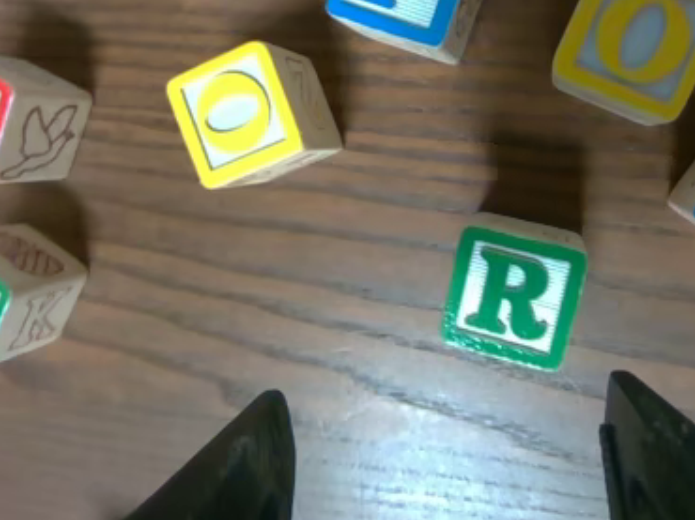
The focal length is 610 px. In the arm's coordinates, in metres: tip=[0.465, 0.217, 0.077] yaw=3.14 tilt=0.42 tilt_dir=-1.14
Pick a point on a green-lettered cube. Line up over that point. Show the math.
Green-lettered cube: at (519, 258)
Where the gripper would land: (473, 351)
Offset right in the image ≈ 0.010 m
Offset up in the image ≈ 0.023 m
Image right, in the arm's axes = (cos(yaw), sin(yaw)) = (cos(3.14), sin(3.14)) = (-1.000, 0.002)
Image up, in the arm's axes = (-sin(yaw), cos(yaw)) = (-0.002, -1.000)
Move = offset right × image right + offset up × image up = 0.010 × (-1.000, 0.002) + 0.023 × (-0.002, -1.000) = (-0.010, -0.023) m
Target = tip + move = (0.465, 0.217) + (-0.010, -0.023) = (0.455, 0.194) m
Length of the move = √((-0.010)² + (-0.023)²) = 0.025 m
Lined up to begin with (within 0.02 m)? 0.025 ≥ 0.02, so no
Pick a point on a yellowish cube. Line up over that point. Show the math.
Yellowish cube: at (652, 14)
Where the gripper would land: (473, 351)
Offset right in the image ≈ 0.038 m
Offset up in the image ≈ 0.076 m
Image right, in the arm's axes = (cos(yaw), sin(yaw)) = (cos(3.14), sin(3.14)) = (-1.000, 0.002)
Image up, in the arm's axes = (-sin(yaw), cos(yaw)) = (-0.002, -1.000)
Move = offset right × image right + offset up × image up = 0.038 × (-1.000, 0.002) + 0.076 × (-0.002, -1.000) = (-0.038, -0.076) m
Target = tip + move = (0.465, 0.217) + (-0.038, -0.076) = (0.427, 0.141) m
Length of the move = √((-0.038)² + (-0.076)²) = 0.085 m
Lined up to begin with (within 0.02 m)? 0.085 ≥ 0.02, so no
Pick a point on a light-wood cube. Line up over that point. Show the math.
Light-wood cube: at (247, 98)
Where the gripper would land: (473, 351)
Offset right in the image ≈ -0.056 m
Offset up in the image ≈ 0.061 m
Image right, in the arm's axes = (cos(yaw), sin(yaw)) = (cos(3.14), sin(3.14)) = (-1.000, 0.002)
Image up, in the arm's axes = (-sin(yaw), cos(yaw)) = (-0.002, -1.000)
Move = offset right × image right + offset up × image up = -0.056 × (-1.000, 0.002) + 0.061 × (-0.002, -1.000) = (0.056, -0.061) m
Target = tip + move = (0.465, 0.217) + (0.056, -0.061) = (0.521, 0.156) m
Length of the move = √(0.056² + (-0.061)²) = 0.083 m
Lined up to begin with (within 0.02 m)? 0.083 ≥ 0.02, so no
